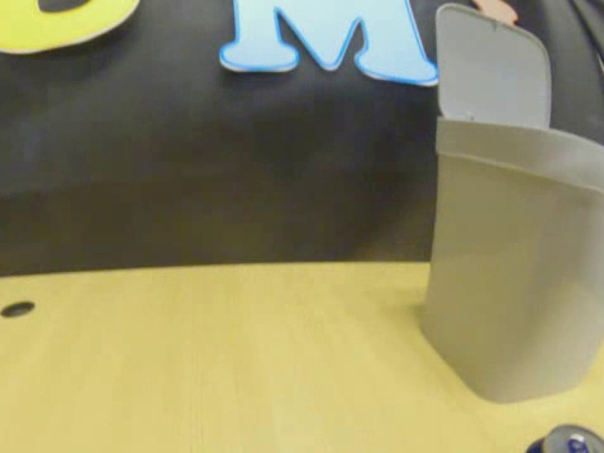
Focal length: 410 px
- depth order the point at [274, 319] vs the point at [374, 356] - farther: The point at [274, 319].
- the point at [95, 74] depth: 22.3 in.
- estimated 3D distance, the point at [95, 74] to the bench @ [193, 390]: 22.4 in.
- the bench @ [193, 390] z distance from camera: 14.0 in.
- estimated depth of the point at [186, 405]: 13.0 in.
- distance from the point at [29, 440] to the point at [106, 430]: 2.9 in.
